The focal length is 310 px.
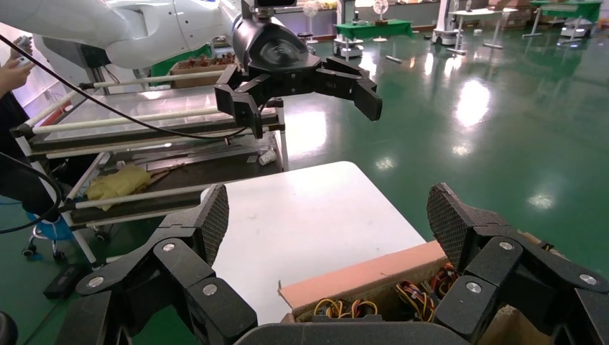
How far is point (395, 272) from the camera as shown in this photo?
425 mm

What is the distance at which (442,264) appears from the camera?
0.44 m

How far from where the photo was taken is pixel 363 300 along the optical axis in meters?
0.40

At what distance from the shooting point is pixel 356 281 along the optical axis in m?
0.42

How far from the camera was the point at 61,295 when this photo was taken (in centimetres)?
153.6

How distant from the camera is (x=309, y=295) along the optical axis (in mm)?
404

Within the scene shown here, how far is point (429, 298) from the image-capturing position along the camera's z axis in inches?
15.40

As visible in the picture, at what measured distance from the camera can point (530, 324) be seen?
38.3 cm

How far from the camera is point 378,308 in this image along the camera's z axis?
1.380 feet
